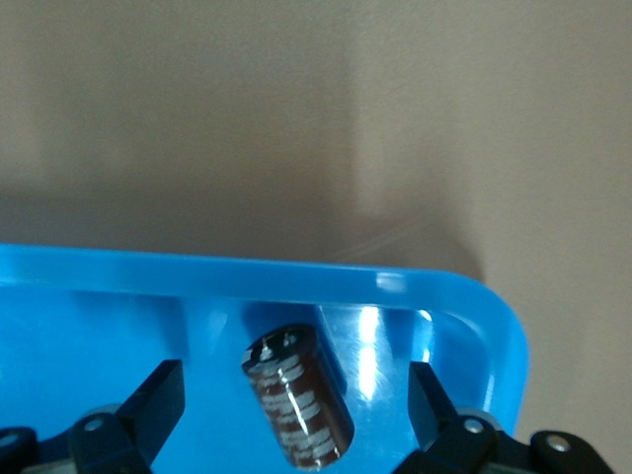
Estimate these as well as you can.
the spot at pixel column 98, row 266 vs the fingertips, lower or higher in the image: Higher.
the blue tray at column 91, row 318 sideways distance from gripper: 8.2 centimeters left.
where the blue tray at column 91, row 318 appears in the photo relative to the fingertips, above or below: Above.
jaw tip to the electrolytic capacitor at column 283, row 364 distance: 3.7 centimeters.
